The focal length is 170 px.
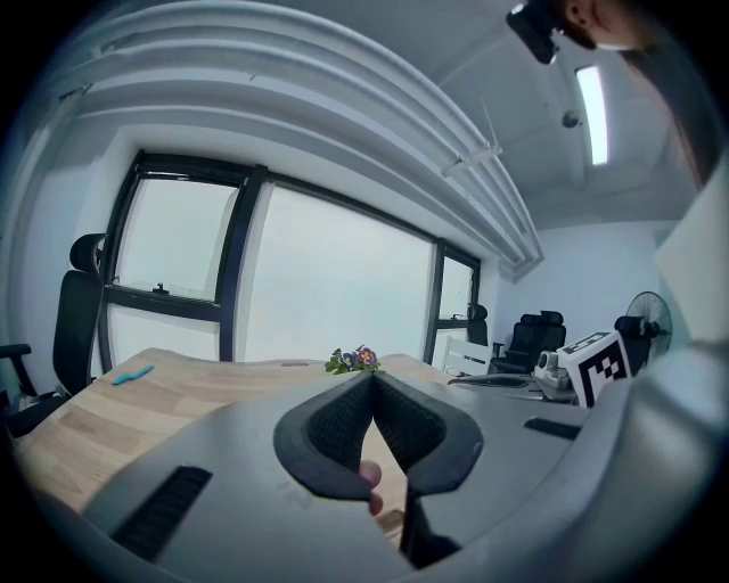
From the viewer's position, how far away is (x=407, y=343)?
61.35 inches

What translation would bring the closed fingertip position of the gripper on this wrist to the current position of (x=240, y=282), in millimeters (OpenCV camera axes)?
(-748, -90, 771)

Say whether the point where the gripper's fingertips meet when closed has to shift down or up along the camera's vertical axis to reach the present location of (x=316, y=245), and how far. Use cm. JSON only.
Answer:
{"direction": "up", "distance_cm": 35.2}

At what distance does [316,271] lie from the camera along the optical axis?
1129mm

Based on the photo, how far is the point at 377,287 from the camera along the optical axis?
4.508 ft

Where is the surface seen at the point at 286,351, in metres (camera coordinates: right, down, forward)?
(-0.529, 0.411, 1.040)

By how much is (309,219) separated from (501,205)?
5.199 feet

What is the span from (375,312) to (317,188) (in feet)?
3.327

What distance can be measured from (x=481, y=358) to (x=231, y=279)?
63.25 inches

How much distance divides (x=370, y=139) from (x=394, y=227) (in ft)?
2.380

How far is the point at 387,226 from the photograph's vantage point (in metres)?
1.410

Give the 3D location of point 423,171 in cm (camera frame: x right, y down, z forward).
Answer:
(40.5, -84.9, 106.1)

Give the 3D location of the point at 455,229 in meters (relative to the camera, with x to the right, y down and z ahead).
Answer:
(0.785, -0.533, 1.385)

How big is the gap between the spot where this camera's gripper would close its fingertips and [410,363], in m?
0.911

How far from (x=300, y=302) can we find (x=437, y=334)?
55.68 inches

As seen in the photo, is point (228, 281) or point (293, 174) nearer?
point (228, 281)

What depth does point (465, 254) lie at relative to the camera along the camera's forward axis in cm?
191.2

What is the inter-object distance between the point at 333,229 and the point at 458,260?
146.1 cm

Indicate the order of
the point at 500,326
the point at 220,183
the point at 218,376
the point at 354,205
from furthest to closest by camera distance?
the point at 500,326
the point at 354,205
the point at 220,183
the point at 218,376

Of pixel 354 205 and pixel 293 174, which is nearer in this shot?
pixel 293 174

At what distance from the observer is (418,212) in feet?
4.033

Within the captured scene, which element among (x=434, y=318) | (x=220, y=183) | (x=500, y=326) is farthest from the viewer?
(x=500, y=326)

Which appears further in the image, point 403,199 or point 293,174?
point 403,199

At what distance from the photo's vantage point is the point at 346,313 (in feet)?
4.092

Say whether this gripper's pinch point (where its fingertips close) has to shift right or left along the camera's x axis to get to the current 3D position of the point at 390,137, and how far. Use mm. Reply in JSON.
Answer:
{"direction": "right", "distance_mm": 129}

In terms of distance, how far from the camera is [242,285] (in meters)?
0.901

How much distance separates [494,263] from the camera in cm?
191.4
